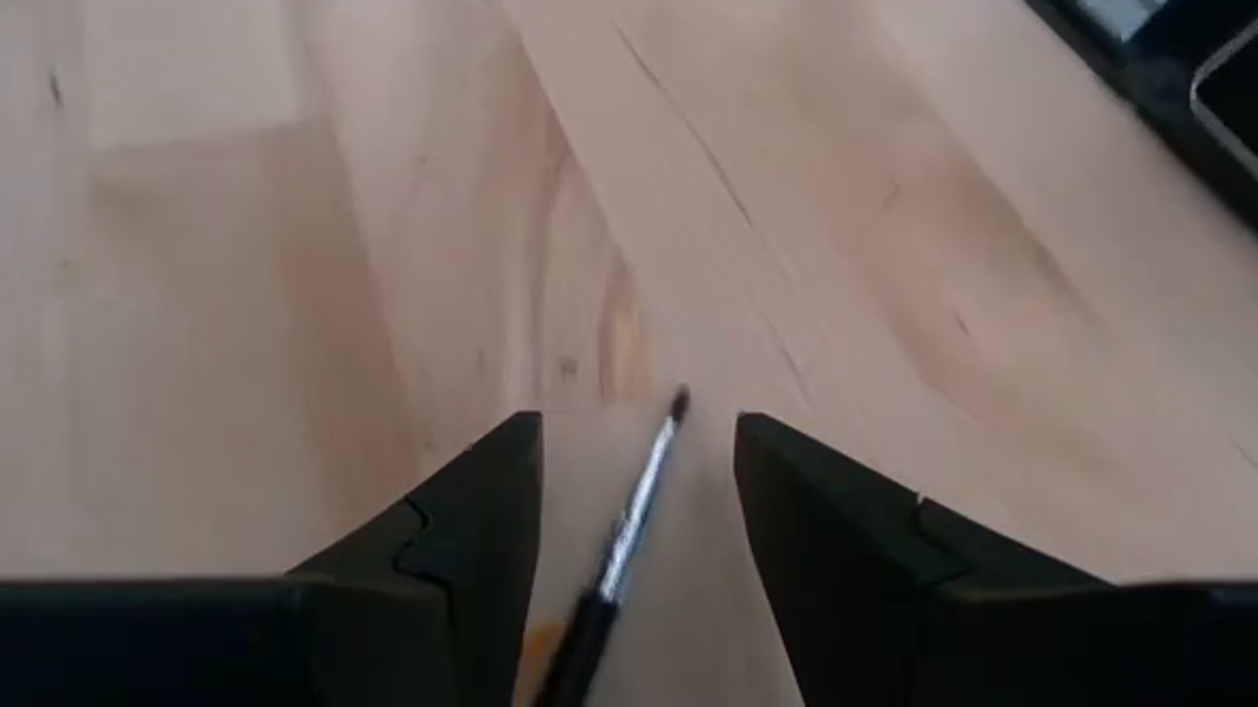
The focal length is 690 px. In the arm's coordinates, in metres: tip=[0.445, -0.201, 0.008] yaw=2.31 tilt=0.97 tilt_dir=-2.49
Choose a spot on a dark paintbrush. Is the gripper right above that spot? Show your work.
Dark paintbrush: pixel (629, 537)
Going straight down, the gripper lands at: (637, 464)
Gap right in the picture: about -0.002 m
Gap up in the picture: about -0.012 m
Picture right, in the arm's axes = (cos(yaw), sin(yaw)) = (cos(2.31), sin(2.31)) = (-0.674, 0.739)
Picture up, in the arm's axes = (-sin(yaw), cos(yaw)) = (-0.739, -0.674)
Move = gap right * picture right + gap up * picture up = -0.002 * (-0.674, 0.739) + (-0.012) * (-0.739, -0.674) = (0.010, 0.007) m
Target = tip + move = (0.445, -0.201) + (0.010, 0.007) = (0.455, -0.194) m
Distance to move = sqrt(0.010^2 + 0.007^2) = 0.012 m
Lined up (within 0.02 m)? 0.012 < 0.02, so yes
